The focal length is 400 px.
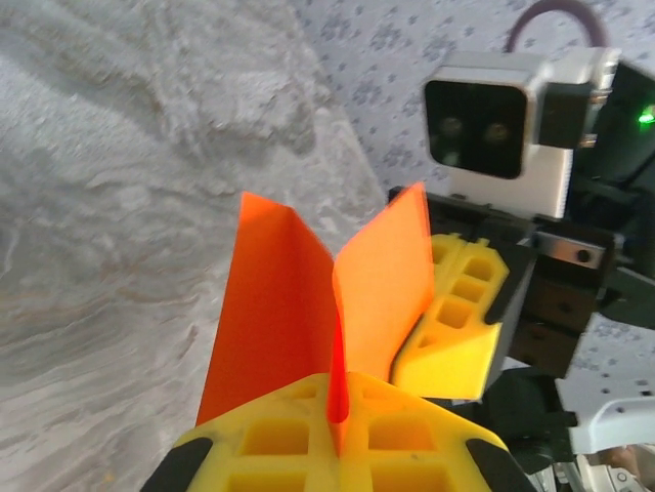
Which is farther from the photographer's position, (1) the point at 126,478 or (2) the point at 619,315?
(2) the point at 619,315

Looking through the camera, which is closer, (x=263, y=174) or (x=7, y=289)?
(x=7, y=289)

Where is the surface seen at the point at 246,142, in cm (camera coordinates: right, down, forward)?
(-7.8, -9.4, 36.5)

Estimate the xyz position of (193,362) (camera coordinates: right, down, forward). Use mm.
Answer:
(-81, 68, 235)

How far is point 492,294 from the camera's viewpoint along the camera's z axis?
0.144 metres

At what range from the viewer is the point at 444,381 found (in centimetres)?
13.9

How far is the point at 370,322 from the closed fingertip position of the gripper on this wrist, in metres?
0.030

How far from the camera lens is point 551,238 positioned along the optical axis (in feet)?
0.561

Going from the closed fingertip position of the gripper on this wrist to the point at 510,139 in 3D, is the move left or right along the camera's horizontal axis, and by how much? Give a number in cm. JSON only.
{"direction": "right", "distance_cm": 6.7}

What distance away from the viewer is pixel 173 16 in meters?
0.342

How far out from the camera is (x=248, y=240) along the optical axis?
0.456 feet

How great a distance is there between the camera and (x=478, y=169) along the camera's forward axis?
0.559 ft

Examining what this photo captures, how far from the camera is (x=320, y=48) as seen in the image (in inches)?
26.42

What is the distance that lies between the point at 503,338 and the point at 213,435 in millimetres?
116

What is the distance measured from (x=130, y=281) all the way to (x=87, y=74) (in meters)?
0.134

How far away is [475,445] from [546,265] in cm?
14.1

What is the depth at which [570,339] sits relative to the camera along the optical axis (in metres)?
0.172

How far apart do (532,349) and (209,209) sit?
22.5cm

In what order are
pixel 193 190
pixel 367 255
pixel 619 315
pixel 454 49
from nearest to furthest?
pixel 367 255, pixel 619 315, pixel 193 190, pixel 454 49

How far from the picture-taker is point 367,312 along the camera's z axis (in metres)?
0.116

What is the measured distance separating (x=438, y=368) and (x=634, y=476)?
1.345 meters

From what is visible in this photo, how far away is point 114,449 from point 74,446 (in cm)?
1.8

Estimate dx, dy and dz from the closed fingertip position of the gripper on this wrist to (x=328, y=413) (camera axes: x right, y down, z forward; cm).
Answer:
(-0.2, -0.6, -2.4)

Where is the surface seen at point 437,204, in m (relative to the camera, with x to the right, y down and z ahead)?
(0.049, -0.020, 0.188)

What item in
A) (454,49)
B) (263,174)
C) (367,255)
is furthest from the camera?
(454,49)

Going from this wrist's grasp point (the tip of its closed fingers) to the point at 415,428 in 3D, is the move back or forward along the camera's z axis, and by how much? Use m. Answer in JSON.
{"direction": "back", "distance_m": 0.024}

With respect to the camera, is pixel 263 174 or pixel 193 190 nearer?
pixel 193 190
